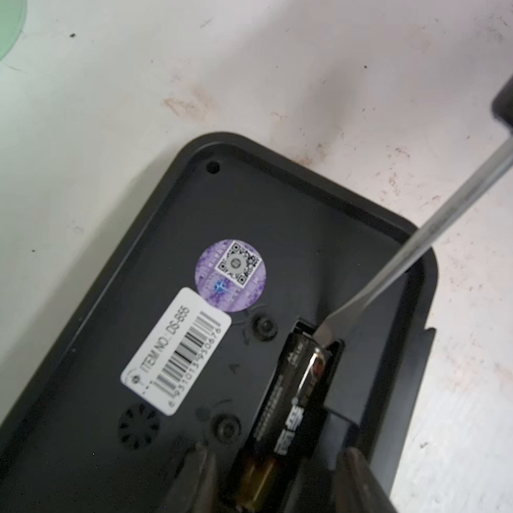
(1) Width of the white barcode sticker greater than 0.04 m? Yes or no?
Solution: No.
